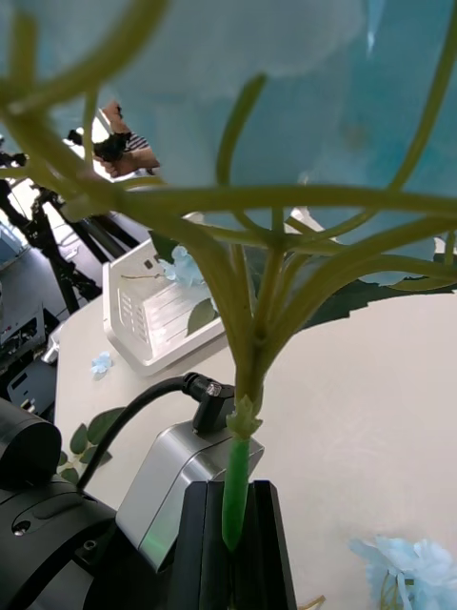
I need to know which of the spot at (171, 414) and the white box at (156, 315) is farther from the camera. the white box at (156, 315)
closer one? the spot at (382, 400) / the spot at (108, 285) the spot at (382, 400)
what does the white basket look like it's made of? white plastic
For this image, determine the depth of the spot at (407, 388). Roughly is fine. 44 centimetres
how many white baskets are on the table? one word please one
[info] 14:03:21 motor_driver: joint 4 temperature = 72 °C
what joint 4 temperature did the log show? 72 °C
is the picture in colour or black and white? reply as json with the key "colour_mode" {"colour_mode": "colour"}
